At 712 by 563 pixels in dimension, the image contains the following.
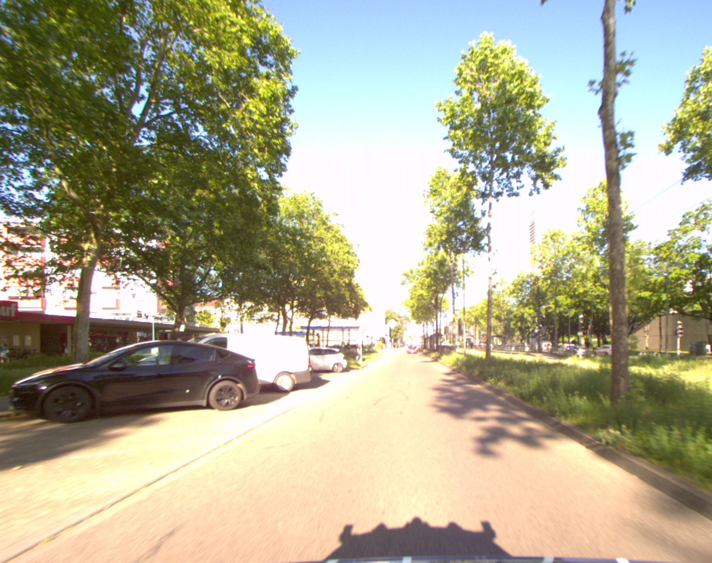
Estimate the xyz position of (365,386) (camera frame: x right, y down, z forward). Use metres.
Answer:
(0.45, 4.21, 16.52)

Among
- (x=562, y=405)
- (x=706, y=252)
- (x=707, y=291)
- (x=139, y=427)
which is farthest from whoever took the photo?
(x=706, y=252)

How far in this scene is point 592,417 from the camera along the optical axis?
21.4 ft

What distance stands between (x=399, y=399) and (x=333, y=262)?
117 feet

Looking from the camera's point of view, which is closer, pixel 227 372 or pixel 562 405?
pixel 562 405

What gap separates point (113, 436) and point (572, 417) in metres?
8.19

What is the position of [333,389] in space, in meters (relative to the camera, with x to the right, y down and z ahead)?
(-0.76, 4.15, 15.81)

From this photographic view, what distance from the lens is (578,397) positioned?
7.05 meters

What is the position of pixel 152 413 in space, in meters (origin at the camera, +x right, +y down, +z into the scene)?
(-4.25, 2.83, 9.17)

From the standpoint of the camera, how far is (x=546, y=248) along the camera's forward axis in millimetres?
43359

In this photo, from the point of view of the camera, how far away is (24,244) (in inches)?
885

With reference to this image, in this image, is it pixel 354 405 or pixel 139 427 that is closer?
pixel 139 427

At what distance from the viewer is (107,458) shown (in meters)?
6.46

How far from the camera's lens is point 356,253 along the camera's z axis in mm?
52565

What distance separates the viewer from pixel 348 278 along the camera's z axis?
4398cm

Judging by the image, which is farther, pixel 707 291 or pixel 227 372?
pixel 707 291

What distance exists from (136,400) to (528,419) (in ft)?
26.7

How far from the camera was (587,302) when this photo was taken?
6445 cm

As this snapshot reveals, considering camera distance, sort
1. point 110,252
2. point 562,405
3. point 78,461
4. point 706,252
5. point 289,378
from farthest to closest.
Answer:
point 706,252, point 110,252, point 289,378, point 562,405, point 78,461

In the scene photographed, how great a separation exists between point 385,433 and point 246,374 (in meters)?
4.30

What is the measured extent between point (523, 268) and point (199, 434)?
5325 cm

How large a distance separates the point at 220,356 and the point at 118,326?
138ft

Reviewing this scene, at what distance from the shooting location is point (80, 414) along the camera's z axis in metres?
8.52
